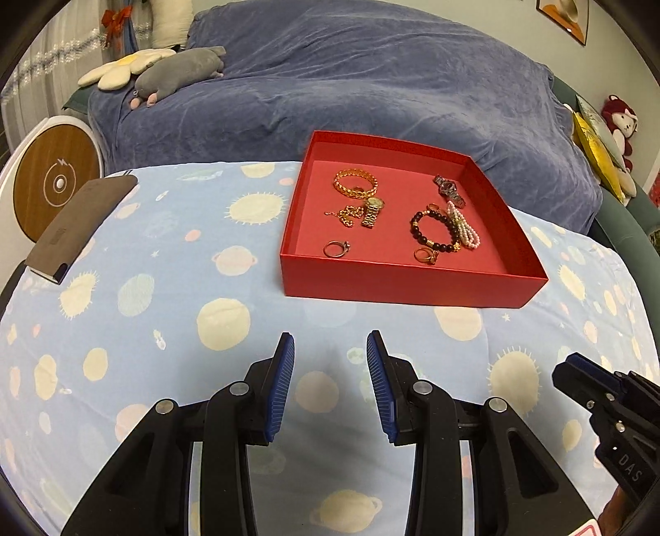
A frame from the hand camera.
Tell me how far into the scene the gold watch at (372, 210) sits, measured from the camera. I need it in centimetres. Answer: roughly 26.9cm
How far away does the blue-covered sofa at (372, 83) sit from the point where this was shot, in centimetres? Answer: roughly 75.3cm
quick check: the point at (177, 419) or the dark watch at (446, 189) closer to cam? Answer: the point at (177, 419)
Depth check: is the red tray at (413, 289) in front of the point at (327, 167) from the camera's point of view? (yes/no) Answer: yes
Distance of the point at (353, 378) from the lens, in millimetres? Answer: roughly 169mm
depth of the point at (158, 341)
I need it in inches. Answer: roughly 6.6in
